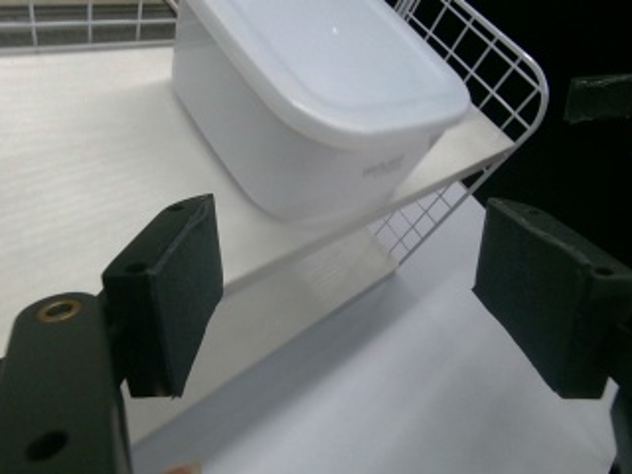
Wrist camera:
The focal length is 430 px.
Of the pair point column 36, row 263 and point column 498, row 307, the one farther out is point column 36, row 263.
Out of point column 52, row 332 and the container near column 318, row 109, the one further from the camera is the container near column 318, row 109.
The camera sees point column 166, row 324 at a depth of 76 millimeters.
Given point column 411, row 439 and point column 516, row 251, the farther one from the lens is point column 411, row 439.
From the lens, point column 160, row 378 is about 78 millimeters away.
